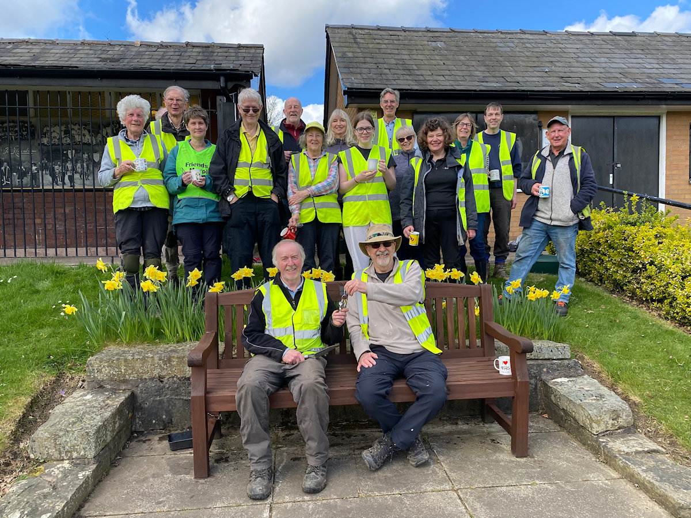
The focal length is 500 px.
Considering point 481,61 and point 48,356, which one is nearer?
point 48,356

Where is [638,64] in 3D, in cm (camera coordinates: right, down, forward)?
(630, -420, 1066)

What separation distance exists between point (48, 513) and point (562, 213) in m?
4.68

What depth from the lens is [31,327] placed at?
14.5 feet

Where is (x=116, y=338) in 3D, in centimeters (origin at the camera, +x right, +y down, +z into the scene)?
(-185, 64, 401)

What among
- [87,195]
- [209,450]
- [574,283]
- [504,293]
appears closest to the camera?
[209,450]

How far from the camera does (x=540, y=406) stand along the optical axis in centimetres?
389

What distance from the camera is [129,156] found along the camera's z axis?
4473 mm

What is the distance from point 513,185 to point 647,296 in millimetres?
1877

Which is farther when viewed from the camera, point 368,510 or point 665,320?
point 665,320

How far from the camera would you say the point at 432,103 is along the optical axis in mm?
8820

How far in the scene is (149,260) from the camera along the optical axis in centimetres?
458

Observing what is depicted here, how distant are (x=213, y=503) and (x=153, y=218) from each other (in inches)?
104

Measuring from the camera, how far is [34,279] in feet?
19.2

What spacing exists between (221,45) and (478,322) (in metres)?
7.87

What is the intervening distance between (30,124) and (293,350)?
8835 mm

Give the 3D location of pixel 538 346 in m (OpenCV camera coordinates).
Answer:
(1.52, 0.69, 3.91)

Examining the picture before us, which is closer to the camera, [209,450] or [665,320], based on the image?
[209,450]

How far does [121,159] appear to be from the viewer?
14.6 ft

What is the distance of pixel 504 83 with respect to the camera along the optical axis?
9.20m

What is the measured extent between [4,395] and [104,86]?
6.16 meters

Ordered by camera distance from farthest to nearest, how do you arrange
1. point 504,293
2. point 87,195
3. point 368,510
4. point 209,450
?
1. point 87,195
2. point 504,293
3. point 209,450
4. point 368,510

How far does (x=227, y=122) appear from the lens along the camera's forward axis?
703 centimetres
